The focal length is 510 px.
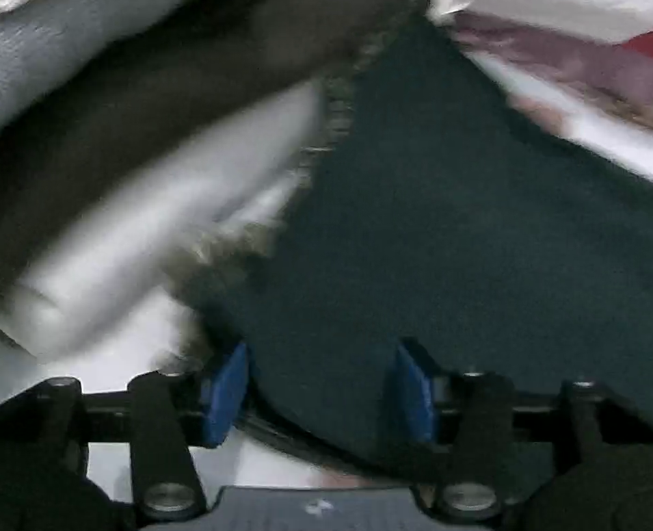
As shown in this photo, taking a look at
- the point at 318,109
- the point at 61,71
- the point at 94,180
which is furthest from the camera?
the point at 318,109

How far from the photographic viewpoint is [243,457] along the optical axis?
17.9cm

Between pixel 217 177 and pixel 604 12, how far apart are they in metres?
0.32

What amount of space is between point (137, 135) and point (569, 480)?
172 millimetres

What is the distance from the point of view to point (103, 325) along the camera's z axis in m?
0.20

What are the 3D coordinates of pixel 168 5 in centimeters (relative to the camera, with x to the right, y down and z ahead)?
(-5.6, -9.2, 15.8)

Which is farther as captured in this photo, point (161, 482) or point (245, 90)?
point (245, 90)

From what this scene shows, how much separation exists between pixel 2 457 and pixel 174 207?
15.4 cm

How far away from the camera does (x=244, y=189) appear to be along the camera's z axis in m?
0.24

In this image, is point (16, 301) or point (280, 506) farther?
point (16, 301)

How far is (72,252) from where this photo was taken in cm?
17.6

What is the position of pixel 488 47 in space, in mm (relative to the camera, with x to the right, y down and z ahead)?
(140, -184, 392)

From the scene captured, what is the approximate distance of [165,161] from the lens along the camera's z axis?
0.641ft

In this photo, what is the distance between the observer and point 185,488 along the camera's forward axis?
0.07 m

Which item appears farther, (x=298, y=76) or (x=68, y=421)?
(x=298, y=76)

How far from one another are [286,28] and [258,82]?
34 millimetres

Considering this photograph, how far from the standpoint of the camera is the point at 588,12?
12.75 inches

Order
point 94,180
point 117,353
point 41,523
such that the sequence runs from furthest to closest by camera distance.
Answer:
point 117,353 > point 94,180 > point 41,523

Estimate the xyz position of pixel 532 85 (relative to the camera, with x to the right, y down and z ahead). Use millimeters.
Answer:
(173, -148, 384)

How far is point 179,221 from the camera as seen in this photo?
0.686 ft

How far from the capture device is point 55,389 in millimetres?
91

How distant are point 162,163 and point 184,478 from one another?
0.501ft

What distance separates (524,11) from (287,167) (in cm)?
25.3
